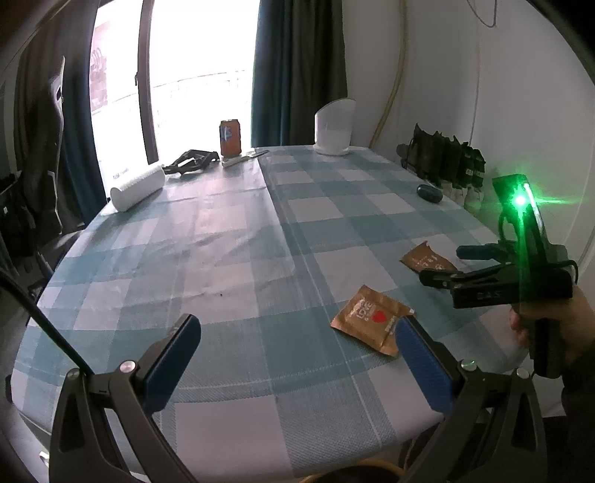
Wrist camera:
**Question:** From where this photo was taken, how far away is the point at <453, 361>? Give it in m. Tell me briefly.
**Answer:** The range from the camera to the point at <453, 361> is 0.063 m.

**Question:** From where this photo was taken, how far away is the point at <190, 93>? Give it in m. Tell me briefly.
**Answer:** The range from the camera to the point at <190, 93> is 1.168 m.

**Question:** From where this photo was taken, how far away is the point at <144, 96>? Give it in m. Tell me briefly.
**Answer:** The range from the camera to the point at <144, 96> is 1.024 m.

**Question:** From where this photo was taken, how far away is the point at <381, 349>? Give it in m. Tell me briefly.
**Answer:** The range from the camera to the point at <381, 349> is 0.161 m.

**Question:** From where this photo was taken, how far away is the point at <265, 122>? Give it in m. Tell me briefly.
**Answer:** The range from the camera to the point at <265, 122> is 1.200 m.

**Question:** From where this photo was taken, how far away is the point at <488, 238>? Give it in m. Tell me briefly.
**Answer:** The range from the camera to the point at <488, 238> is 0.307 m.

